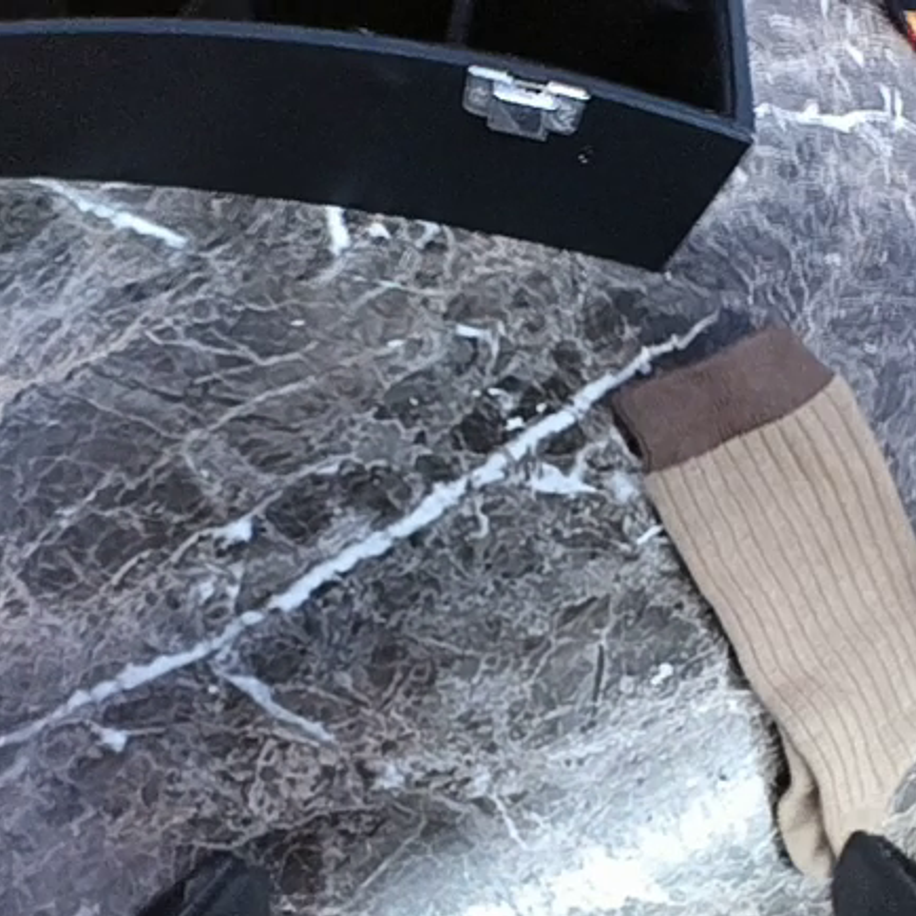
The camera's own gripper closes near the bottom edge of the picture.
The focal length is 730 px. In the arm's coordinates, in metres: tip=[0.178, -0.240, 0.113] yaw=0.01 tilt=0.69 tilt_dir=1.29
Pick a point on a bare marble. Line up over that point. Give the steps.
Bare marble: at (279, 564)
Going straight down, the gripper lands at: (457, 784)
Offset right in the image: about -0.051 m
Offset up in the image: about 0.063 m
Image right, in the arm's axes = (cos(yaw), sin(yaw)) = (cos(0.01), sin(0.01)) = (1.000, 0.010)
Image up, in the arm's axes = (-sin(yaw), cos(yaw)) = (-0.010, 1.000)
Move = offset right * image right + offset up * image up = -0.051 * (1.000, 0.010) + 0.063 * (-0.010, 1.000) = (-0.052, 0.062) m
Goal = tip + move = (0.178, -0.240) + (-0.052, 0.062) = (0.126, -0.178) m
Distance to move = sqrt((-0.052)^2 + 0.062^2) = 0.081 m
Lined up before moving (within 0.02 m)? 0.081 >= 0.02, so no
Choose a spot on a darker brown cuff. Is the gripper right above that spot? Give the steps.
Darker brown cuff: at (682, 412)
Going straight down, the gripper lands at: (457, 784)
Offset right in the image: about 0.069 m
Offset up in the image: about 0.111 m
Image right, in the arm's axes = (cos(yaw), sin(yaw)) = (cos(0.01), sin(0.01)) = (1.000, 0.010)
Image up, in the arm's axes = (-sin(yaw), cos(yaw)) = (-0.010, 1.000)
Move = offset right * image right + offset up * image up = 0.069 * (1.000, 0.010) + 0.111 * (-0.010, 1.000) = (0.068, 0.112) m
Goal = tip + move = (0.178, -0.240) + (0.068, 0.112) = (0.246, -0.128) m
Distance to move = sqrt(0.068^2 + 0.112^2) = 0.131 m
Lined up (within 0.02 m)? 0.131 >= 0.02, so no
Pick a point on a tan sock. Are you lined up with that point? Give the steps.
Tan sock: at (771, 490)
Going straight down, the gripper lands at: (457, 784)
Offset right in the image: about 0.100 m
Offset up in the image: about 0.088 m
Image right, in the arm's axes = (cos(yaw), sin(yaw)) = (cos(0.01), sin(0.01)) = (1.000, 0.010)
Image up, in the arm's axes = (-sin(yaw), cos(yaw)) = (-0.010, 1.000)
Move = offset right * image right + offset up * image up = 0.100 * (1.000, 0.010) + 0.088 * (-0.010, 1.000) = (0.099, 0.089) m
Goal = tip + move = (0.178, -0.240) + (0.099, 0.089) = (0.277, -0.151) m
Distance to move = sqrt(0.099^2 + 0.089^2) = 0.133 m
Lined up (within 0.02 m)? 0.133 >= 0.02, so no
